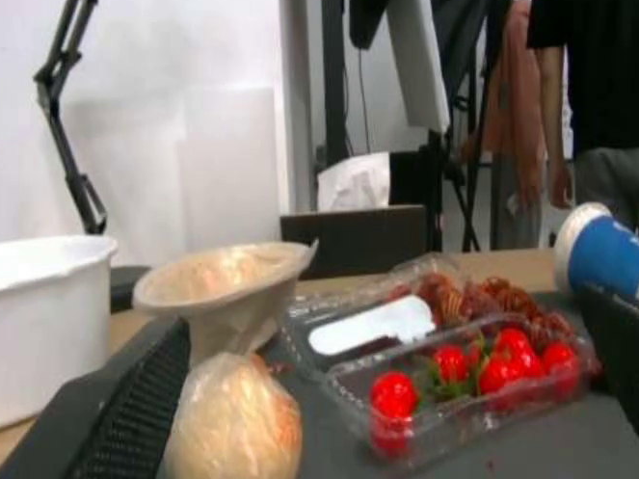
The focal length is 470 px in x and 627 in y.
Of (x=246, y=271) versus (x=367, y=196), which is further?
(x=367, y=196)

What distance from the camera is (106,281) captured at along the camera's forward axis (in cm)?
44.1

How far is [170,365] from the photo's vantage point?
10.9 centimetres

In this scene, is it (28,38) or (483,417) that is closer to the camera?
(483,417)

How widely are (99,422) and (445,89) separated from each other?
133.5cm

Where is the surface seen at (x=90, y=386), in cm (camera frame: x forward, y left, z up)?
(9.0, 4.4, -2.1)

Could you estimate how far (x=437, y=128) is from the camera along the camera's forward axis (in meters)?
1.353

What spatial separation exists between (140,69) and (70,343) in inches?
19.77

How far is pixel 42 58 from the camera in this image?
80.9cm

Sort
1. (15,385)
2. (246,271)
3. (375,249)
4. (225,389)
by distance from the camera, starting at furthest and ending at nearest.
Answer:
1. (375,249)
2. (246,271)
3. (15,385)
4. (225,389)

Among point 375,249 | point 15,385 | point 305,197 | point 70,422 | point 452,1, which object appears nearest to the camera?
point 70,422

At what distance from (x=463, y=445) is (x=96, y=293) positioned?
32.4 centimetres

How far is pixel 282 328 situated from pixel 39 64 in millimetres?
656

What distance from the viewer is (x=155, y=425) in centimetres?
10.1

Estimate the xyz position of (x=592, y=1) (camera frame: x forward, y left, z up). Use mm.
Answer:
(1298, -765, 500)

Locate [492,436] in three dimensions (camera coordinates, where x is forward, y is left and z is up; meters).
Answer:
(0.305, -0.117, -0.100)

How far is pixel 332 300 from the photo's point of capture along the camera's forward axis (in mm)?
453

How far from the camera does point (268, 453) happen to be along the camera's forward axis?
0.248m

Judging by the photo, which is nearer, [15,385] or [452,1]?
[15,385]

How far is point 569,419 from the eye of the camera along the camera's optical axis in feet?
1.032

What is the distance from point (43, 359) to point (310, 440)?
22.7 cm

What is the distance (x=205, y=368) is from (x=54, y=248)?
0.343 meters

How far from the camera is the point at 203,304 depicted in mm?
382
